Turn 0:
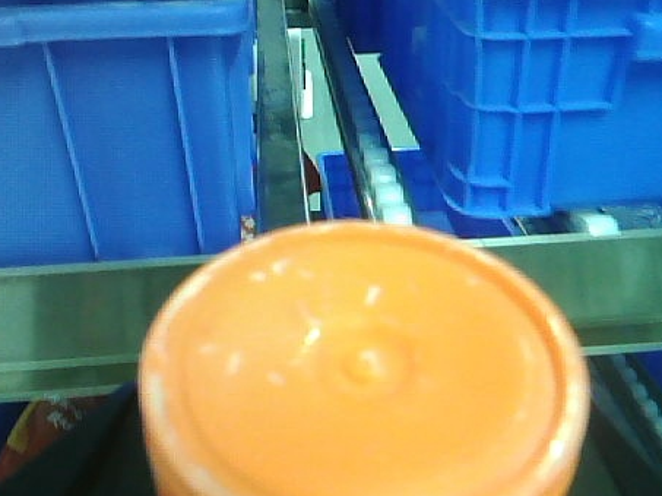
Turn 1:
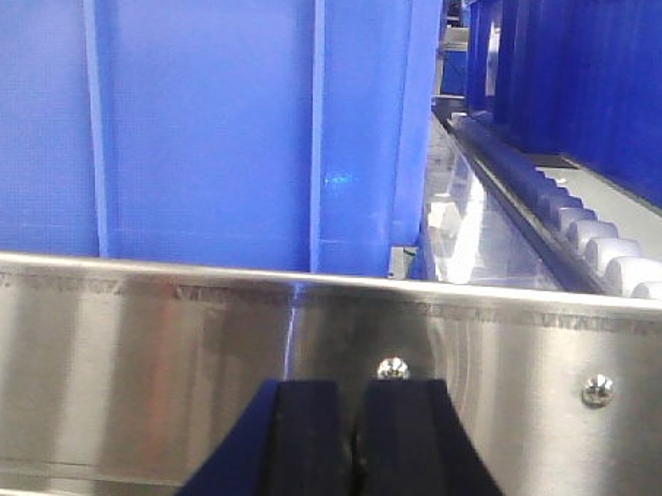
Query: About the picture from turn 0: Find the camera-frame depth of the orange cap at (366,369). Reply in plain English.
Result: Somewhere near 8.2 centimetres.
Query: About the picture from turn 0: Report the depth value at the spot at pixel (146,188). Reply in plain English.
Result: About 42.7 centimetres.
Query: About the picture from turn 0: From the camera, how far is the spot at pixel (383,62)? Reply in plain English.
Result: 81.6 centimetres, roughly.
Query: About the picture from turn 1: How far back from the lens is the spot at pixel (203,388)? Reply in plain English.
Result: About 21.8 centimetres from the camera.
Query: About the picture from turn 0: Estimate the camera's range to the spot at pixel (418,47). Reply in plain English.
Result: Approximately 62.4 centimetres.
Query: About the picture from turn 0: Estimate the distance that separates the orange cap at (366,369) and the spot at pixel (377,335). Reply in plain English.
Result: Somewhere around 0.5 centimetres.
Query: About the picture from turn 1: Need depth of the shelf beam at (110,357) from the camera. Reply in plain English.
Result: 22.2 centimetres or so.
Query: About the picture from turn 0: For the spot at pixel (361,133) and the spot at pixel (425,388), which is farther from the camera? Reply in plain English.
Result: The spot at pixel (361,133).
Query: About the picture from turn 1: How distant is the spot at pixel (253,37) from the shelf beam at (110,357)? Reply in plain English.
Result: 10.7 centimetres
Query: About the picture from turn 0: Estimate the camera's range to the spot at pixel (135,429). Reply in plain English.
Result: Estimated at 10.1 centimetres.
